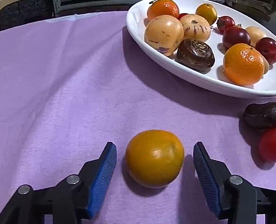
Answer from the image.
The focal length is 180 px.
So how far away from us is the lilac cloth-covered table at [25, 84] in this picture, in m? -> It's roughly 0.174 meters from the lens.
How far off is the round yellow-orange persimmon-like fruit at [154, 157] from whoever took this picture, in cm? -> That's 9.9 centimeters.
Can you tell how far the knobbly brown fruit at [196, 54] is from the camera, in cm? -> The knobbly brown fruit at [196, 54] sits about 16.7 centimeters away.
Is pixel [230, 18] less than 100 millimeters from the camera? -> no
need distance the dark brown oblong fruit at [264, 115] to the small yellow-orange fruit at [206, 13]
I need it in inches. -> About 7.8 inches.
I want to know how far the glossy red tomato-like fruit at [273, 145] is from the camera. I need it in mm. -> Its depth is about 112 millimeters.
